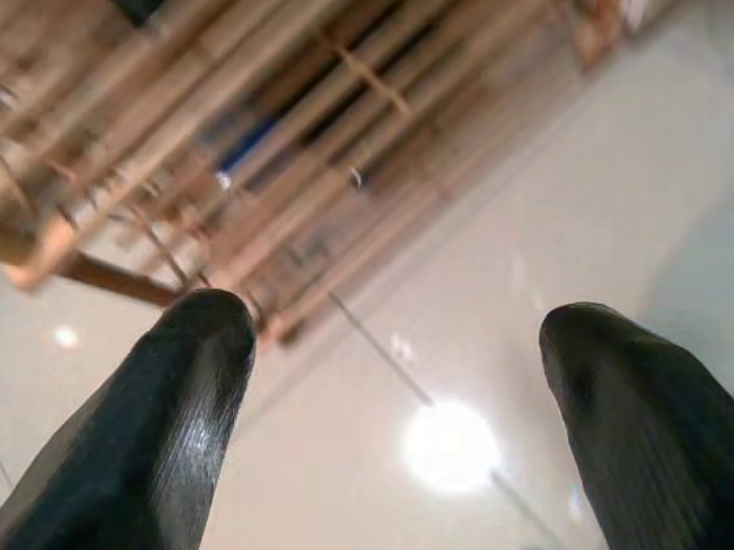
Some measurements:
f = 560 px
If I'm looking through this camera, how far away is the spot at pixel (160,140)? Answer: Estimated at 34.2 centimetres.
How far are the spot at pixel (532,49) and the spot at pixel (160,140) from each other? Answer: Estimated: 57.6 centimetres.
Of the spot at pixel (288,219) and the spot at pixel (508,177), which one is farther from the camera? Answer: The spot at pixel (508,177) is more distant.
Find the distance between the spot at pixel (138,402) and the camera. Answer: That's 6.4 centimetres.
The spot at pixel (451,337) — depth? Answer: Looks like 71.2 centimetres.
What's the distance to the spot at pixel (532,49) from the camera position? Answer: 74.4 centimetres from the camera.
